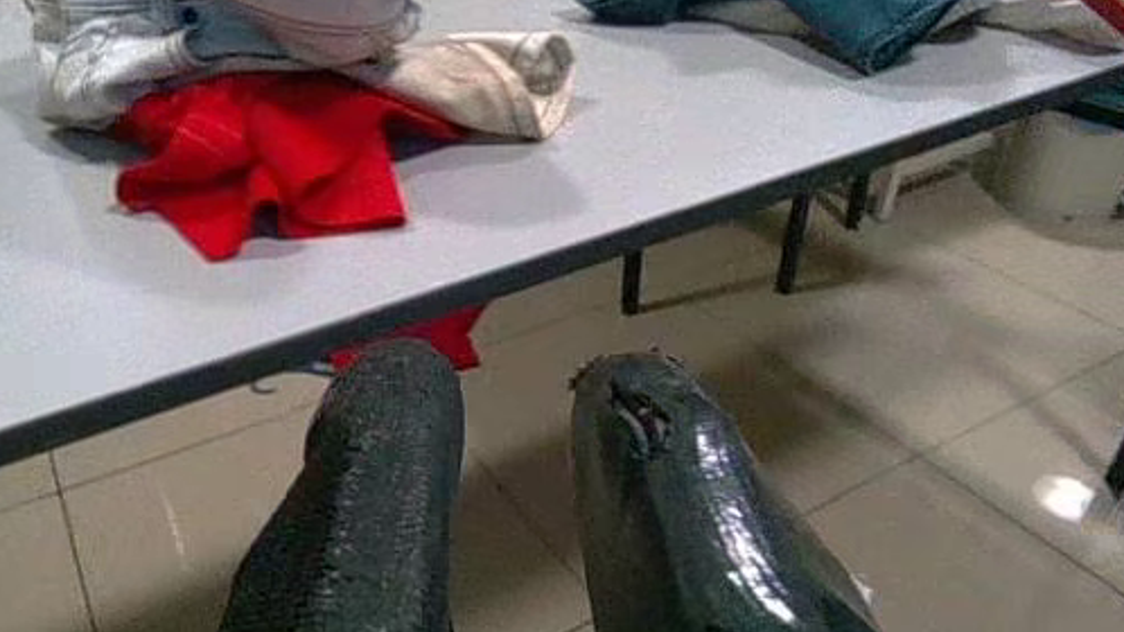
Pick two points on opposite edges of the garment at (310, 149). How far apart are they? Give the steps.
Physical span ≈ 17.1 cm
Endpoints: (119, 187), (447, 123)
Span in pixels = √((447 - 119)² + (187 - 123)²) = 334 px
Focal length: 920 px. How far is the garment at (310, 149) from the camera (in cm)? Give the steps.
Depth = focal length · physical span / span in pixels = 920 · 17.1 / 334 = 47.1 cm
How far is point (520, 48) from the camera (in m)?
0.549
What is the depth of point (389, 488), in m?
0.070
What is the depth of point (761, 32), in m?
0.677
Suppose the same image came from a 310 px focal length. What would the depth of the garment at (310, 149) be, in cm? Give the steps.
Depth = focal length · physical span / span in pixels = 310 · 17.1 / 334 = 15.9 cm
